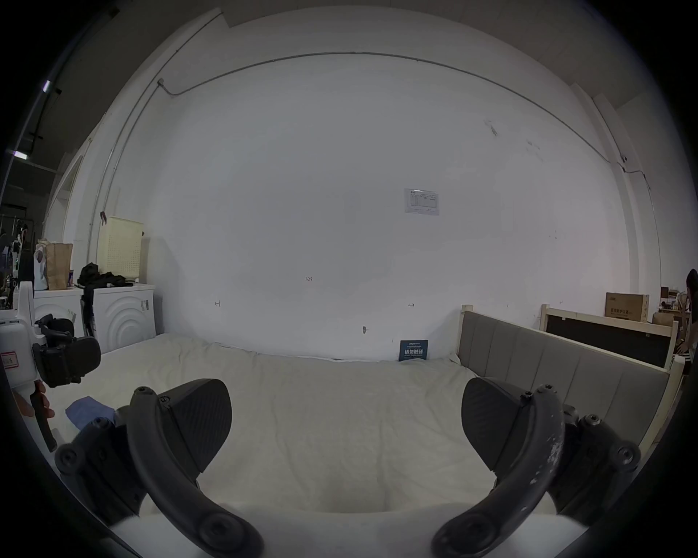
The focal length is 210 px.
1. For point (460,408) and point (438,442), whose distance to the camera is larger? Answer in JSON.
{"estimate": "point (460,408)"}
2. Depth of point (295,221) from the viewer in centimeters? A rough figure will do. Answer in JSON.
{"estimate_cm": 120}
3. Is point (357,109) out past 200 cm from the camera? Answer in JSON.
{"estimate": false}
4. For this image, determine the depth of point (410,223). Give it in centimeters. A rough figure will do. Answer in JSON.
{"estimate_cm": 118}
5. Range to point (315,244) in centimeters? A rough figure will do. Answer in JSON.
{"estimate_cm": 120}
6. Point (177,296) — depth in centimeters? A rough figure will do. Answer in JSON.
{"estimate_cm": 122}
